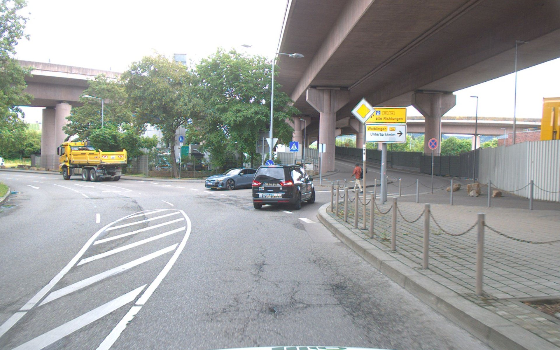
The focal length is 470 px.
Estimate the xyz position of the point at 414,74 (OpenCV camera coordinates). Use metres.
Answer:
(16.57, -11.89, 59.90)

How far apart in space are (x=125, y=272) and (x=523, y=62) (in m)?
43.2

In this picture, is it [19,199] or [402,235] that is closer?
[402,235]

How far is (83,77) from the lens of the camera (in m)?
62.2

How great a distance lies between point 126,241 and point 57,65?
187 feet

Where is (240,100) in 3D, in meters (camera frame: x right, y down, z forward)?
(-4.43, -6.81, 47.15)

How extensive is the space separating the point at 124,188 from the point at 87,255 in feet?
88.5

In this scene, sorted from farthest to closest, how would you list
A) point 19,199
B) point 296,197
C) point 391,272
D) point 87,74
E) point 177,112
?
point 87,74 → point 177,112 → point 19,199 → point 296,197 → point 391,272

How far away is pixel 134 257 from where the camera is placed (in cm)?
865

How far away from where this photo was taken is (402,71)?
6116cm

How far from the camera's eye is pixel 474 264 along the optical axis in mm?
6978

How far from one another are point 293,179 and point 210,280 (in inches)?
447

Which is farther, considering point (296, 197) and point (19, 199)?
point (19, 199)

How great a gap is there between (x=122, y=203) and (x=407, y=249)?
1670 centimetres

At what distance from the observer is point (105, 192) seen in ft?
97.5

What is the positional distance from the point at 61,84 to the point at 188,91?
27.5m

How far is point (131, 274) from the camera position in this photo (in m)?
7.22

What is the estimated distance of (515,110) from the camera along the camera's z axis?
27.8m

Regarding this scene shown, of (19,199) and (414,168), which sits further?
(414,168)

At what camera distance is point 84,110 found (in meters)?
57.9

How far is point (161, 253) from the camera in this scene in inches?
358

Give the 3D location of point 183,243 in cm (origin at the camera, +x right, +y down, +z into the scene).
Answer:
(-220, 148, 1026)

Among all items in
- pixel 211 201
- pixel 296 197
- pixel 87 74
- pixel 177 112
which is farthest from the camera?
pixel 87 74
